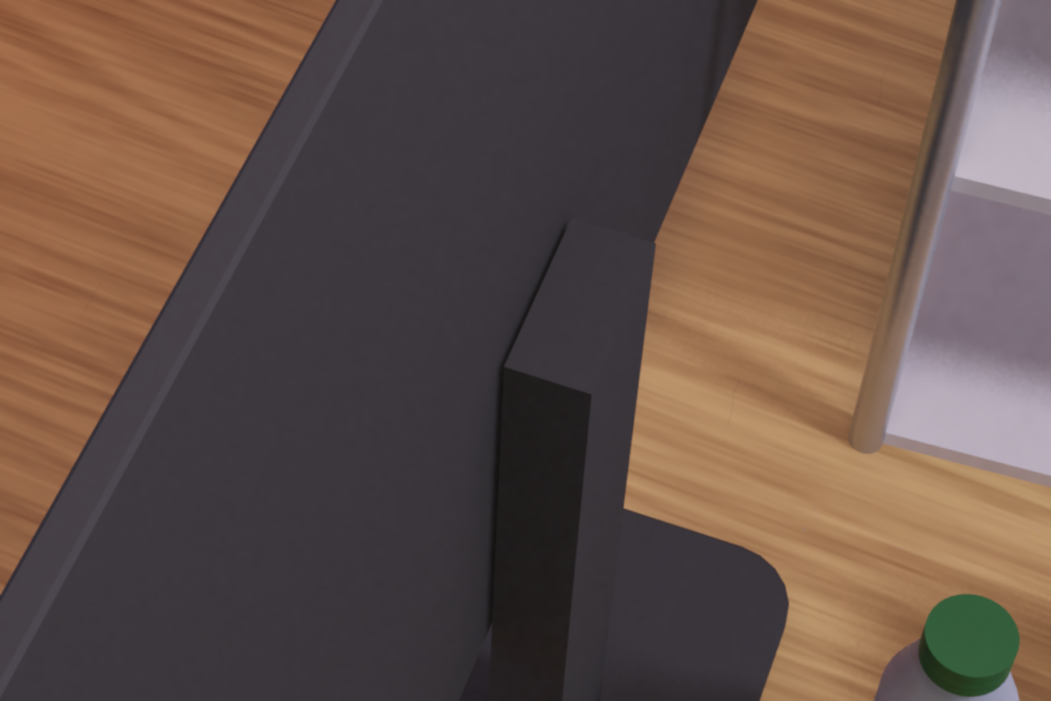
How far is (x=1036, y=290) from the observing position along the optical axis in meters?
1.04

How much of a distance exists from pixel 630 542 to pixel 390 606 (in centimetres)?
33.5

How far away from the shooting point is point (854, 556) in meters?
0.98

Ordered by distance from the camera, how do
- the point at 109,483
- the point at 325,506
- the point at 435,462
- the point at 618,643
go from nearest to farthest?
the point at 109,483 < the point at 325,506 < the point at 435,462 < the point at 618,643

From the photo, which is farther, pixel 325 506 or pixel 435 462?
pixel 435 462

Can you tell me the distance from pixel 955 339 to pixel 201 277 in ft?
2.13

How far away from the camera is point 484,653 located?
935mm

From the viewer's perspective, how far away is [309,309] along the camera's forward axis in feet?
1.57

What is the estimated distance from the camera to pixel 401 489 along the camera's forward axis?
607 mm

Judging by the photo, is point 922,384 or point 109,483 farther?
point 922,384

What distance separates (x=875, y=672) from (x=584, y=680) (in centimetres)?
14.3

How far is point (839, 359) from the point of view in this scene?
3.381ft

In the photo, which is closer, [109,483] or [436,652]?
[109,483]

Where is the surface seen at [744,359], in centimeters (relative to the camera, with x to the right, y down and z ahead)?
(8.9, 0.4, 102.9)

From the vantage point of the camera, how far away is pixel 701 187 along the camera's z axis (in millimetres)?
1081

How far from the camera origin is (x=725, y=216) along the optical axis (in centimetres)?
107.3

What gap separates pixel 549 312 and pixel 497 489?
2.76 inches

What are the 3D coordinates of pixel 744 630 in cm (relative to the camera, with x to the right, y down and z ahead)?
(8.2, 10.5, 94.4)

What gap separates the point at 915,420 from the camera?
1.00 meters

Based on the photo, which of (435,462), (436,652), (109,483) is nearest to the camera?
(109,483)

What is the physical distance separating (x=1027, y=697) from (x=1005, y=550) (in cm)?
6.4

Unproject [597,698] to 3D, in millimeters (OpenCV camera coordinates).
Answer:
(26, 126, 915)

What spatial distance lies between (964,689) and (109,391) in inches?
15.07
